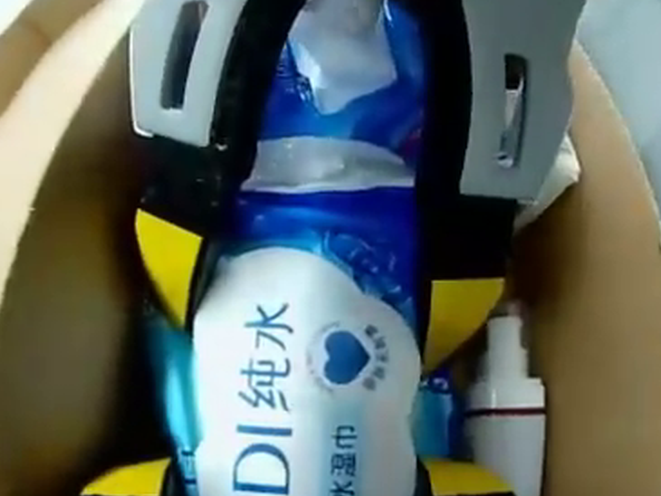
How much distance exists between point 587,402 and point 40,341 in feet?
0.507

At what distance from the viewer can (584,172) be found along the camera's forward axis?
118 millimetres

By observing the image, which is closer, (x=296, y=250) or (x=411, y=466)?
(x=411, y=466)

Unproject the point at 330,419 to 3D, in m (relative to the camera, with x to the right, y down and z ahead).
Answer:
(0.001, 0.050, 0.105)

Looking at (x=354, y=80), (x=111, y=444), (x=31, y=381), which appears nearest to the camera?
(x=31, y=381)

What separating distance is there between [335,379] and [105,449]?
0.074 metres

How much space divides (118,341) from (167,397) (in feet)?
0.074

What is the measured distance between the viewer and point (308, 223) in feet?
0.416

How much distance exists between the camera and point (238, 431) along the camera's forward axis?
0.100 meters

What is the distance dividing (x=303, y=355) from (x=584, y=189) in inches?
4.57

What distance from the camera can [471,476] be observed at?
0.086 m

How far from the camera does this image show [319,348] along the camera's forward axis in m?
0.113

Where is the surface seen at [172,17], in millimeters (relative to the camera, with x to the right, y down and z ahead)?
(-32, -52, 67)

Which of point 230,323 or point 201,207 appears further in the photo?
point 230,323

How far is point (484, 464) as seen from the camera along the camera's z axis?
0.105 m

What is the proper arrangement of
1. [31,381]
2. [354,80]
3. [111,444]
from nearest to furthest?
[31,381] → [111,444] → [354,80]

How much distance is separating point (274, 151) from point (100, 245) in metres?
0.062

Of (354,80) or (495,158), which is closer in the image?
(495,158)

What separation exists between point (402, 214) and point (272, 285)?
5.0cm

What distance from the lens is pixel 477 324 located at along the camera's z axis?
0.343 feet

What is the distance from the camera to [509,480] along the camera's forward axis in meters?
0.101

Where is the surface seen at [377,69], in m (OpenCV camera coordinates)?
(0.016, -0.057, 0.113)

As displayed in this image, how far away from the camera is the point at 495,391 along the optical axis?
115mm
